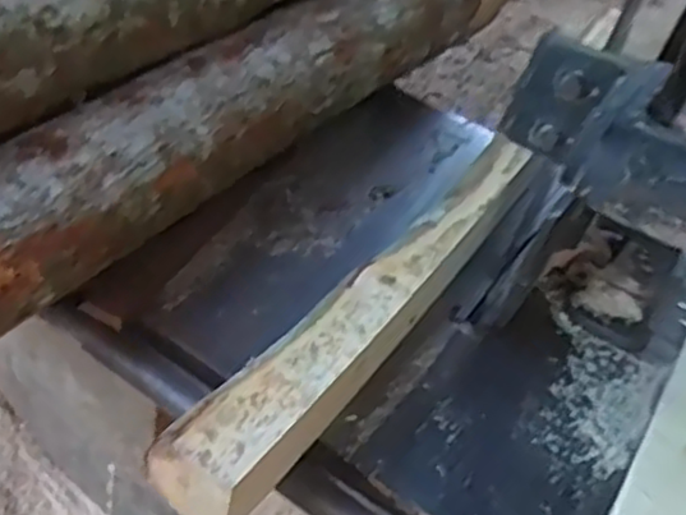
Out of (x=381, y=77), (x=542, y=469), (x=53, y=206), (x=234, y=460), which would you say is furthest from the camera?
(x=381, y=77)

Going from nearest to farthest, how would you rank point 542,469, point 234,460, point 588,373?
point 234,460 < point 542,469 < point 588,373

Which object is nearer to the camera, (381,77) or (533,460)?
(533,460)

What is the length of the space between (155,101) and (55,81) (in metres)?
0.117

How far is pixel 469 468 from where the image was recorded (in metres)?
0.838

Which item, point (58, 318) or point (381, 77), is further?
point (381, 77)

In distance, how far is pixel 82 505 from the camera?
1331 mm

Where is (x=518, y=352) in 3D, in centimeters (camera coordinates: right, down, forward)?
(19.6, 11.0, 96.7)

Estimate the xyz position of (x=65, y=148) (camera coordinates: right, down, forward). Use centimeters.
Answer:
(-28.7, -11.2, 81.2)

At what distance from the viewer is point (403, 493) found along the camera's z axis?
0.800 metres

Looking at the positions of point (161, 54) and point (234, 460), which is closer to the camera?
point (234, 460)

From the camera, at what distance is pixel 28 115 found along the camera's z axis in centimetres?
82.9

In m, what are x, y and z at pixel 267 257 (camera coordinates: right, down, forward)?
(-0.096, 0.001, 1.002)

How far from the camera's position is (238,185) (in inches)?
41.42

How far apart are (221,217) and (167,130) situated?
0.520 ft

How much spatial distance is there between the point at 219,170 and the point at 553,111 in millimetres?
397

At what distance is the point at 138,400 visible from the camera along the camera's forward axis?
1104mm

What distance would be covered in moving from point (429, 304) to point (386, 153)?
0.299 metres

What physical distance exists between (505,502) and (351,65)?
23.57 inches

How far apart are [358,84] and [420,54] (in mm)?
154

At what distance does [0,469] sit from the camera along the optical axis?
4.259 ft

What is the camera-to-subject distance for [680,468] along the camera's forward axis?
862mm

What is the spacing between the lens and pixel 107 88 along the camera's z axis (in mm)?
910
